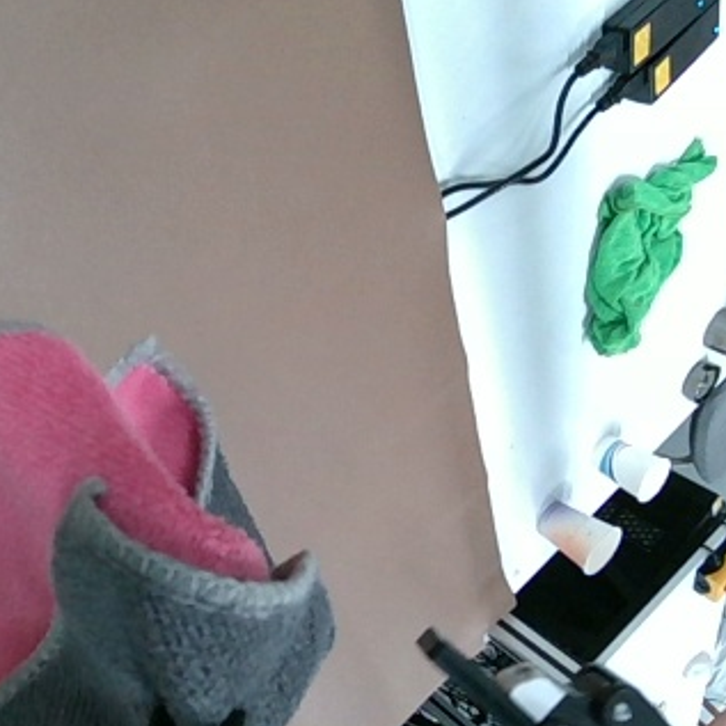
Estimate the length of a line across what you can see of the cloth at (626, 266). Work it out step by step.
Actual size: about 21.6 cm
Opposite edges: (596, 349), (665, 165)
Apparent size = sqrt((665 - 596)^2 + (349 - 165)^2) = 197 px
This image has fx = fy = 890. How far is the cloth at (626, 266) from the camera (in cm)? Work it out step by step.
Distance = focal length * actual size / apparent size = 890 * 21.6 / 197 = 97.6 cm
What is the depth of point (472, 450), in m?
1.001
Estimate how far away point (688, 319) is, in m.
1.224
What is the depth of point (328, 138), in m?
0.636
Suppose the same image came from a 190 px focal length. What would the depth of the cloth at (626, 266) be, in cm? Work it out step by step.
Distance = focal length * actual size / apparent size = 190 * 21.6 / 197 = 20.8 cm
